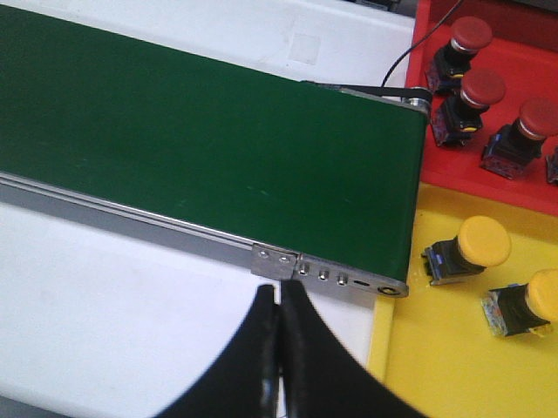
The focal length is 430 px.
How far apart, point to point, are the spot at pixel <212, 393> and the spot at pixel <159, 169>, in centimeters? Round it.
About 27 cm
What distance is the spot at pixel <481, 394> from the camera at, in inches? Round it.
About 13 in
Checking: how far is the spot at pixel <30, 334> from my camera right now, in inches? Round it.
About 13 in
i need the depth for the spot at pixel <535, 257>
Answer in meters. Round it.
About 0.39 m
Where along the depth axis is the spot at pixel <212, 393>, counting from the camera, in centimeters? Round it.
About 7 cm
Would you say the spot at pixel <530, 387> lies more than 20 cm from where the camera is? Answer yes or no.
Yes
